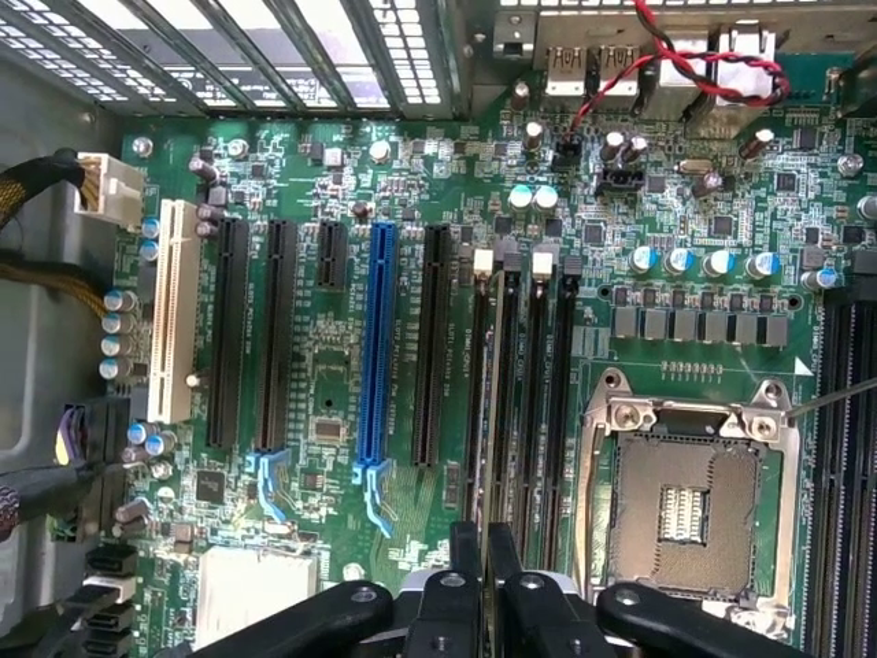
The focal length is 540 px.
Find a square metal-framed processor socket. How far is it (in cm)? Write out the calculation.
Position in the image: (685, 509)
Endpoints: (579, 494), (796, 509)
Apparent span = √((796 - 579)² + (509 - 494)²) = 218 px
Real span ≈ 7.7 cm
Depth = focal length · real span / apparent span = 540 · 7.7 / 218 = 19.1 cm
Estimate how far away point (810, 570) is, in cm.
19.1
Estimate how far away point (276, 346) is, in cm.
21.0
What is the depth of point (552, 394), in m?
0.20
